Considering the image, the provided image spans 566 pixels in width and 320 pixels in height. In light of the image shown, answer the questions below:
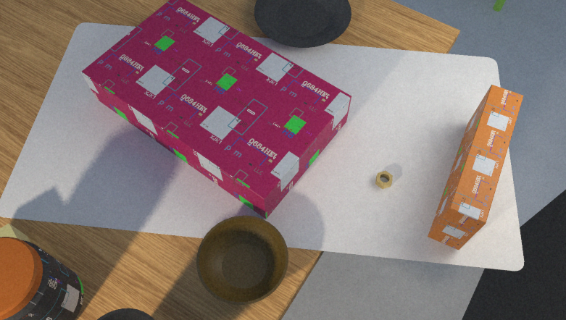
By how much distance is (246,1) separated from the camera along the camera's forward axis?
0.757 meters

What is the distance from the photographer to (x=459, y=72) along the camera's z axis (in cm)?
68.5

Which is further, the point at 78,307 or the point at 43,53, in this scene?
the point at 43,53

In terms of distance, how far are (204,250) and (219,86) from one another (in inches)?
8.14

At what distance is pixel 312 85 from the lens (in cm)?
59.8

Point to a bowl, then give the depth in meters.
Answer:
[242,260], 0.545 meters

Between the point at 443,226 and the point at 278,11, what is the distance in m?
0.421

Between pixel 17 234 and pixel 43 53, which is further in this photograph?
pixel 43 53

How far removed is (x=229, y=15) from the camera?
74.2 cm

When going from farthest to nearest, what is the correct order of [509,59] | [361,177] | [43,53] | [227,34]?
[509,59]
[43,53]
[227,34]
[361,177]

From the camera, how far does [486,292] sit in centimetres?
101.9

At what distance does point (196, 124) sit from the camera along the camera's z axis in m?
0.571

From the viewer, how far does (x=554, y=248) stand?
75.9 centimetres

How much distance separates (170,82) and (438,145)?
0.360 meters

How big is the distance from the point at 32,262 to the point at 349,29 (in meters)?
0.533

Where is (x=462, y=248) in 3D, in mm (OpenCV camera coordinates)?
(214, 106, 554)

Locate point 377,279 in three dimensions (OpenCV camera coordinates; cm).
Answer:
(23.3, 29.3, 114.7)

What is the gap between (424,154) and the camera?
617 millimetres

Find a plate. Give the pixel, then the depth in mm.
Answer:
[302,16], 735 mm

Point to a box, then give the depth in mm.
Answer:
[476, 169], 508 mm

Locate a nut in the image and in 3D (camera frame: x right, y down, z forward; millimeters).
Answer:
(381,183), at (123, 29, 586)
